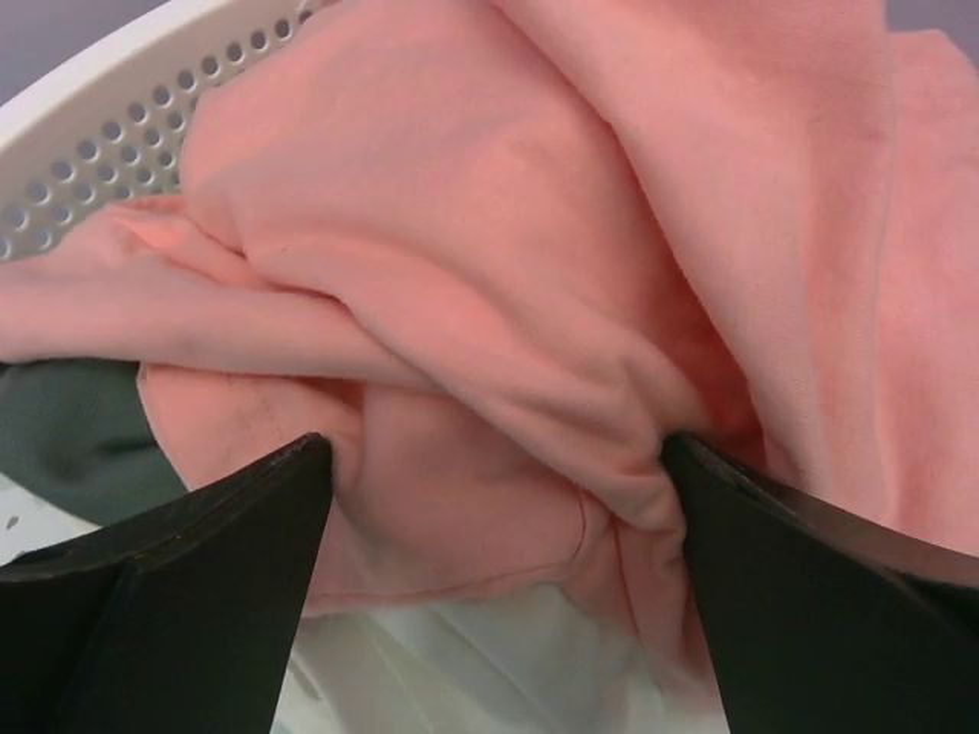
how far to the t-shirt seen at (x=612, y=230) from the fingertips 59 mm
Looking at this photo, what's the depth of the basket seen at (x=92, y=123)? 210 mm
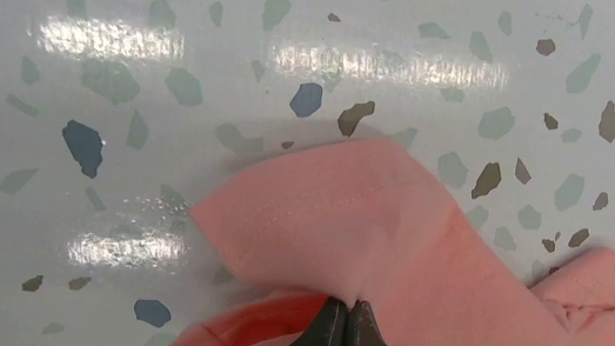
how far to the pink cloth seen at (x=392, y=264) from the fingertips 46 mm
